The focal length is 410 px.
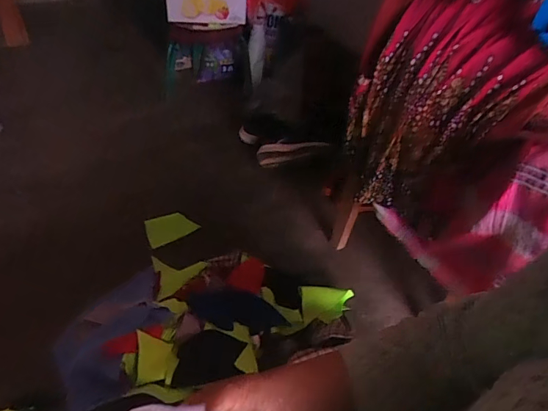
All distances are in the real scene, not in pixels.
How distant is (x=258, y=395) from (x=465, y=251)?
1.573 feet

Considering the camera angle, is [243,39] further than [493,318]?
Yes

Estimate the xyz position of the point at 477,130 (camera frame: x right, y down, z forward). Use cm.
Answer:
(33.0, -12.2, 66.4)

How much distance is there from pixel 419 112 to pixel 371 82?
132 mm

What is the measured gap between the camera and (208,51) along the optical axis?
6.610ft

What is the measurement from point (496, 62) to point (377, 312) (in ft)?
2.154

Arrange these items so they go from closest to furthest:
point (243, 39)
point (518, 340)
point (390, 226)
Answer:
1. point (518, 340)
2. point (390, 226)
3. point (243, 39)

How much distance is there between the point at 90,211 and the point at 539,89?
4.559 ft

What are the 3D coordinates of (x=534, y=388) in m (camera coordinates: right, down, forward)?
(0.159, 0.112, 0.251)

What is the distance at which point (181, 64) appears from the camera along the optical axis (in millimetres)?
2054

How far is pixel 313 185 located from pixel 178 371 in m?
0.749

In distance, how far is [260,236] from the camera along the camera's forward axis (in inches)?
48.76

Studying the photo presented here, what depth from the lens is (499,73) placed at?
0.643 m

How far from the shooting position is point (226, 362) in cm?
81.0

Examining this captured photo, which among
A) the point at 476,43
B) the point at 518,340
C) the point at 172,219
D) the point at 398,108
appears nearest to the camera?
the point at 518,340

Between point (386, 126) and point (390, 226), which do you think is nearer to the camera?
point (386, 126)

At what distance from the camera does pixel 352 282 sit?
1.099m

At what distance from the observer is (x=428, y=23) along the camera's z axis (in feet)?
2.418

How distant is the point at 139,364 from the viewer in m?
0.771

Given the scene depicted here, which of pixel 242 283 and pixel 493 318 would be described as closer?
pixel 493 318

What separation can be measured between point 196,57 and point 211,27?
0.230 metres

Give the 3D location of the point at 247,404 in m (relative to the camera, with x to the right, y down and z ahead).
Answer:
(-0.023, 0.172, 0.356)

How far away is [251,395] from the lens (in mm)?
361
